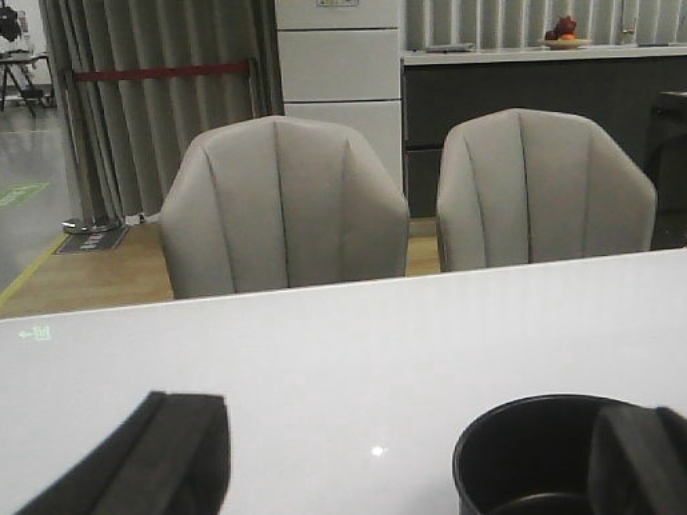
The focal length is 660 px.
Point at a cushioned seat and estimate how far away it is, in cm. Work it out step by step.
Pixel: (280, 200)
Endpoints: (162, 214), (397, 189)
Span in pixels = √((397 − 162)² + (214 − 189)²) = 236 px
Actual span ≈ 41.5 cm
Depth = focal length × actual span ÷ span in pixels = 660 × 41.5 ÷ 236 = 116.1 cm
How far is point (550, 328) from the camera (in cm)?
78.8
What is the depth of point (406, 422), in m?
0.612
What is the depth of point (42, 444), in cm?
59.2
